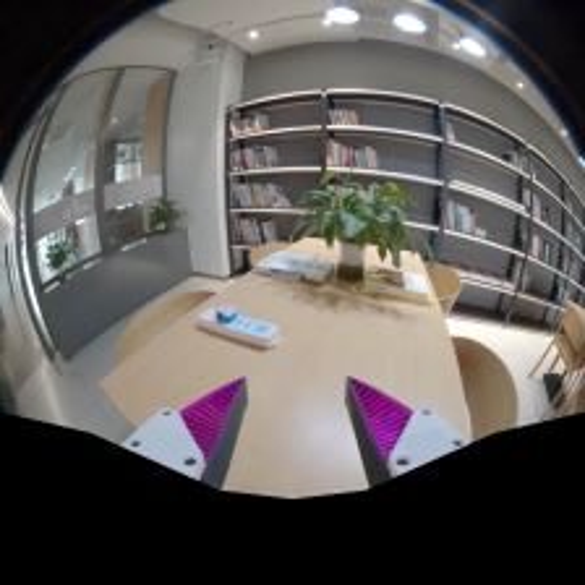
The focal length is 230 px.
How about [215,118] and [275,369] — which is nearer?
[275,369]

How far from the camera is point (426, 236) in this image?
6.182ft

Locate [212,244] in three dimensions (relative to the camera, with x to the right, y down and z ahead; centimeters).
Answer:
(-91.5, -54.4, 246.4)

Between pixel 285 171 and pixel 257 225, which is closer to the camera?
pixel 285 171

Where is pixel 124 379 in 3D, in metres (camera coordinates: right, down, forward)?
(-0.334, 0.174, 0.330)

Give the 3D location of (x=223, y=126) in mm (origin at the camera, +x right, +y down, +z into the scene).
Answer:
(-752, -1781, 1894)

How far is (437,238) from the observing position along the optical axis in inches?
65.77

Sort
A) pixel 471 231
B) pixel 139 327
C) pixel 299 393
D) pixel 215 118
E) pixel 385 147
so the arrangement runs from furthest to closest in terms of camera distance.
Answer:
pixel 215 118, pixel 385 147, pixel 471 231, pixel 139 327, pixel 299 393

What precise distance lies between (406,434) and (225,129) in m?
2.72

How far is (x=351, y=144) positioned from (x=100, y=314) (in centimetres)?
284.4

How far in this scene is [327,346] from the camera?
18.11 inches

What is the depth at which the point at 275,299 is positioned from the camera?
25.45 inches

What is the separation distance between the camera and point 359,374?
382mm

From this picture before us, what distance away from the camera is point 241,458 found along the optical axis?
237 millimetres

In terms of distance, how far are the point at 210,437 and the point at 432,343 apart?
51.4 centimetres

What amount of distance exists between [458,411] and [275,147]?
2.57m

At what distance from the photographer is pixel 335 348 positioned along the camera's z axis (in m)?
0.45

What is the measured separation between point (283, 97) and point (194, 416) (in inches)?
99.16

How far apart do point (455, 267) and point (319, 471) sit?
221.7 centimetres

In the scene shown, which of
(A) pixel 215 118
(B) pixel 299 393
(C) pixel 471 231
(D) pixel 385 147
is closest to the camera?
(B) pixel 299 393

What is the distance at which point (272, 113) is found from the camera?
192.3 centimetres

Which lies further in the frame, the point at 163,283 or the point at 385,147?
the point at 163,283

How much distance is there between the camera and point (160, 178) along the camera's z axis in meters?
2.29
